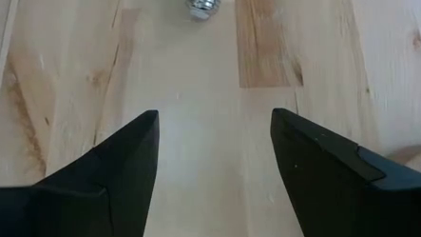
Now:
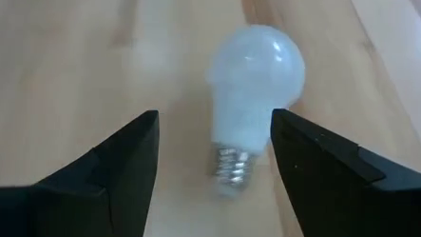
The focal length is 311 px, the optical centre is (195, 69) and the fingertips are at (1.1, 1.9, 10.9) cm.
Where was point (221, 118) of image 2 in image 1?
out of view
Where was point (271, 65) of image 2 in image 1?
out of view
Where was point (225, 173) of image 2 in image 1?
[199, 0]
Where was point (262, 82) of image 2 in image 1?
out of view
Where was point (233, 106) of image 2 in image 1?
out of view
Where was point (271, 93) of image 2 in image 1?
out of view
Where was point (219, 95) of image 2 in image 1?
out of view
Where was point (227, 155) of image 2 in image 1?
out of view
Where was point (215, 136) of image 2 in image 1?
out of view
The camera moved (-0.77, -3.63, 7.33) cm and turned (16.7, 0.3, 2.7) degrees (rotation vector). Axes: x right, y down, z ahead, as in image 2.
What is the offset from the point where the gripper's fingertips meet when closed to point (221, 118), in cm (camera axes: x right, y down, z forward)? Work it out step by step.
Match in image 1: out of view, so can't triangulate
Estimated depth ≈ 17.0 cm
Right of the camera = (x − centre x) × depth / focal length = (221 − 195) × 17.0 / 311 = 1.4 cm
Down from the camera = (y − centre y) × depth / focal length = (118 − 69) × 17.0 / 311 = 2.7 cm
From the fingertips = (right, down, depth) − fingertips = (1.4, 2.7, 17.0) − (1.1, 1.9, 10.9) = (0.3, 0.8, 6.1) cm
Would the fingertips close on that exact spot? no
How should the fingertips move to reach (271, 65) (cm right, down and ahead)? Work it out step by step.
Match in image 1: out of view, so can't triangulate
Estimated depth ≈ 16.8 cm
Right of the camera = (x − centre x) × depth / focal length = (271 − 195) × 16.8 / 311 = 4.1 cm
Down from the camera = (y − centre y) × depth / focal length = (65 − 69) × 16.8 / 311 = -0.2 cm
From the fingertips = (right, down, depth) − fingertips = (4.1, -0.2, 16.8) − (1.1, 1.9, 10.9) = (3.0, -2.1, 5.9) cm
Would the fingertips close on that exact spot? no
